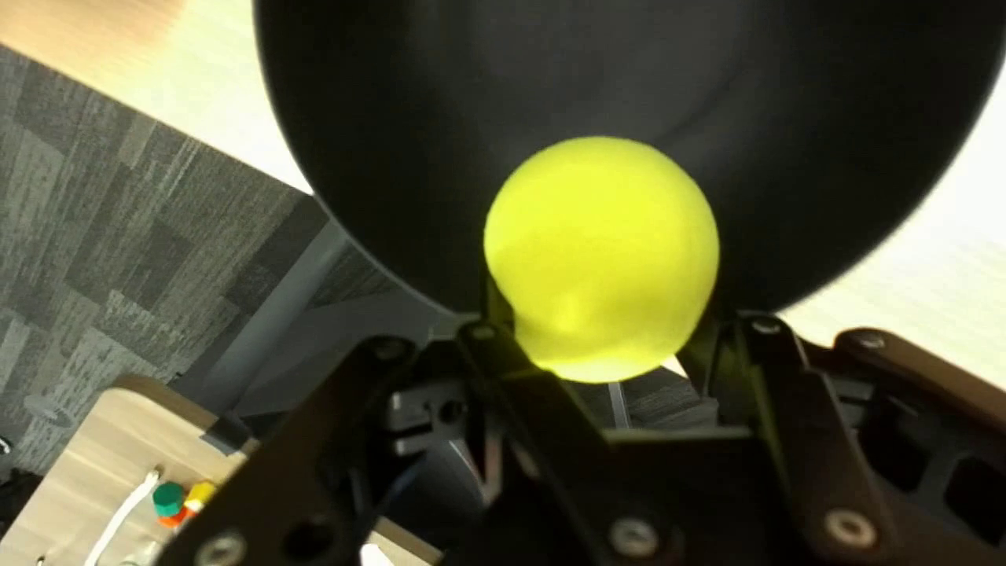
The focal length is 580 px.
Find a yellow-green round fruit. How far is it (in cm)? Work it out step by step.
Location: (602, 237)
Edge pixels: (560, 142), (652, 370)
Apparent span = sqrt((652 - 560)^2 + (370 - 142)^2) = 246 px
Actual span ≈ 6.2 cm
Distance from the camera = focal length * actual span / apparent span = 580 * 6.2 / 246 = 14.6 cm
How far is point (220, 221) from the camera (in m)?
1.522
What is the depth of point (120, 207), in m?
1.569
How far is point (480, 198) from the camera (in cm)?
21.3
